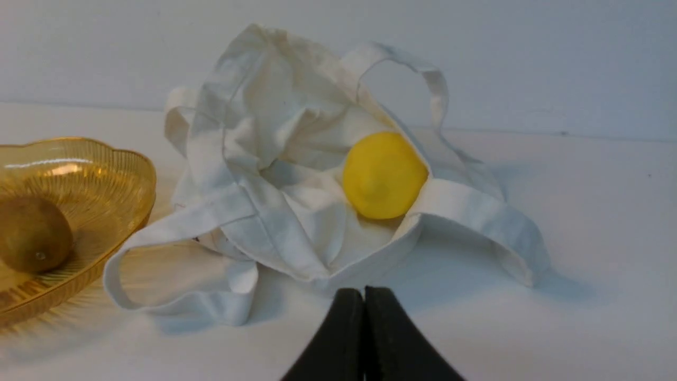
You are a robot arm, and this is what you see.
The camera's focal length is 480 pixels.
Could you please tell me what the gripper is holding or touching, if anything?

The gripper doesn't appear to be holding or touching anything.

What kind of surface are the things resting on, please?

A plain white tabletop

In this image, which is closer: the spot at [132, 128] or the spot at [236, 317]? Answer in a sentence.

Depth-wise, of the spot at [132, 128] and the spot at [236, 317], the nearer is the spot at [236, 317].

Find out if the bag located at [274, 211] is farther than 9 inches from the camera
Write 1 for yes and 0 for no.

1

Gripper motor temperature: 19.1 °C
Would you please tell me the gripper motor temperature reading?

19.1 °C

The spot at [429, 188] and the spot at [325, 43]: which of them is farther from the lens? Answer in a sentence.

Between the spot at [429, 188] and the spot at [325, 43], the one lying at greater depth is the spot at [325, 43].

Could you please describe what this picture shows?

A white cloth bag lies open on a white surface with a round yellow object in its opening, beside a ribbed amber bowl holding a brownish round object, with dark gripper tips at the bottom edge.

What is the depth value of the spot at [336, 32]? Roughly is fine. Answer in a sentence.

Looking through the camera, the spot at [336, 32] is about 21 inches away.

